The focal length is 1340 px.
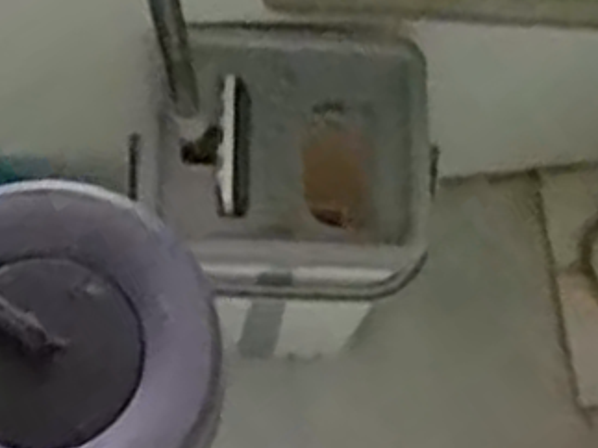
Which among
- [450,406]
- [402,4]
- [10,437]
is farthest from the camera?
[450,406]

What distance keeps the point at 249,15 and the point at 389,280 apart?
0.243 metres

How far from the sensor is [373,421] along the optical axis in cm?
140.4

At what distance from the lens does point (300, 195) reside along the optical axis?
42.71 inches

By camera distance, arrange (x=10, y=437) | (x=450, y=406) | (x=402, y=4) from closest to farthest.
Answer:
(x=10, y=437) < (x=402, y=4) < (x=450, y=406)

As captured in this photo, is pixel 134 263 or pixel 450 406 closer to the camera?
pixel 134 263

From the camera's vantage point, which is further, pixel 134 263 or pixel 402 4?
pixel 402 4

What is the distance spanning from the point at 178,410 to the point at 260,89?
82.7cm

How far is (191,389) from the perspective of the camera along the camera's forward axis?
265mm

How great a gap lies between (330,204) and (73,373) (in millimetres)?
827

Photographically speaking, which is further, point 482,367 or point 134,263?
point 482,367

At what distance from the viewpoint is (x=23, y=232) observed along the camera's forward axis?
27.3cm

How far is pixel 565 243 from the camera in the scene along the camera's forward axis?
142.9 cm

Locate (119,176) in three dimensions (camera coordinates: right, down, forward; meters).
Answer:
(-0.142, -0.037, 1.053)

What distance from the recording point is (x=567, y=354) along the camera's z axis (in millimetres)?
1404

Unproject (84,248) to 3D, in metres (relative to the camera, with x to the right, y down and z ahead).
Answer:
(-0.044, 0.005, 0.273)

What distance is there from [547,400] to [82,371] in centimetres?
117.9

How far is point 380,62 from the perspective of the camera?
1096 millimetres

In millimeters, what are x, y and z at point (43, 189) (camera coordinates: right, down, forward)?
(-53, -7, 274)

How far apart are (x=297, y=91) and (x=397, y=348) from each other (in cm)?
42.3

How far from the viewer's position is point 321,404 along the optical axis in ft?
4.613

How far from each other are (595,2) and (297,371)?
593 millimetres

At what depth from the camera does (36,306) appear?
10.72 inches
